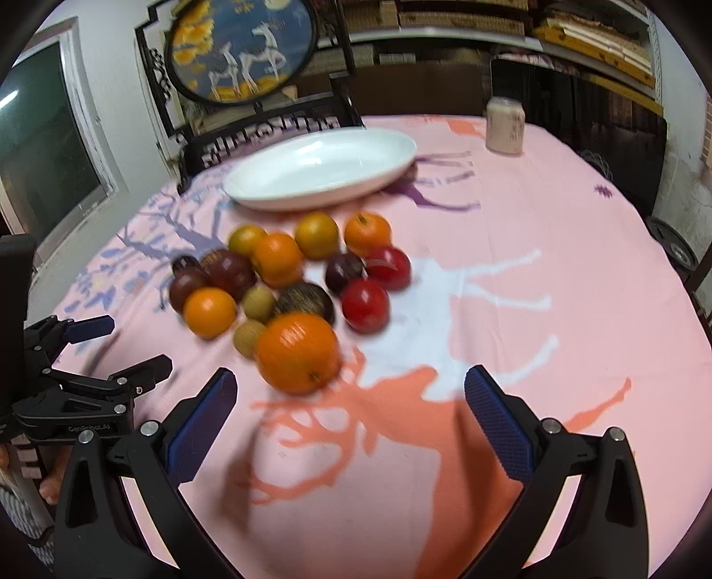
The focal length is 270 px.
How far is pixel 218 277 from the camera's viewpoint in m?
0.192

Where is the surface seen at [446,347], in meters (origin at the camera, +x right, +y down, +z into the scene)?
(0.055, 0.034, 0.154)

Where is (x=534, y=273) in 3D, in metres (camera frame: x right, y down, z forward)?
(0.141, -0.013, 0.178)

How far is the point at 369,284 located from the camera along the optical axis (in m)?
0.163

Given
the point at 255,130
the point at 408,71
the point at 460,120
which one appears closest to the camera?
the point at 255,130

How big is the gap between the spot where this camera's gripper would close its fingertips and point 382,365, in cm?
2.9

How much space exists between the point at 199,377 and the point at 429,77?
1.229m

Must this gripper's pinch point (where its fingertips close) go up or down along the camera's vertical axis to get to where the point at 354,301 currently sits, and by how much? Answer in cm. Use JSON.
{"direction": "up", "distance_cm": 3.0}

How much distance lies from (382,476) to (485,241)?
19.4 cm

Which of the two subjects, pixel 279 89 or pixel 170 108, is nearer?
pixel 279 89

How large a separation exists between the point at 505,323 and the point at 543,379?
4.5cm

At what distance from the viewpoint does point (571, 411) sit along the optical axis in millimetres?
106

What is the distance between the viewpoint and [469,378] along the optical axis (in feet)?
0.352

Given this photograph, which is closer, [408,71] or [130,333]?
[130,333]

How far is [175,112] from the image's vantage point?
1029mm

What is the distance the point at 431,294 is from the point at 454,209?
0.384 feet

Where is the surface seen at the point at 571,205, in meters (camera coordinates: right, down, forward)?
(0.254, -0.099, 0.230)

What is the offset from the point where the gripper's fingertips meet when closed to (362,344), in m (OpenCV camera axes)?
(0.005, -0.003, 0.035)

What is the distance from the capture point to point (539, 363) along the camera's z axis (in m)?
0.132

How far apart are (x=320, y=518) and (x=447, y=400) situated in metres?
0.089

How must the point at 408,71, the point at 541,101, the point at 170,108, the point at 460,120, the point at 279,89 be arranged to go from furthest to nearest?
the point at 541,101 > the point at 170,108 > the point at 408,71 > the point at 460,120 > the point at 279,89

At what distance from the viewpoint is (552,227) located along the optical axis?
0.210 meters

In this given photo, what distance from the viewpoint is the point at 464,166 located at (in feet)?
1.039

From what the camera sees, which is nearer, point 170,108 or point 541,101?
point 170,108

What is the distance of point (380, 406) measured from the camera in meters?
0.136

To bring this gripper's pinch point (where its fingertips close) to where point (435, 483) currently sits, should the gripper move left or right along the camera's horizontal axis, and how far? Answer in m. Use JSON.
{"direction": "right", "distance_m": 0.038}
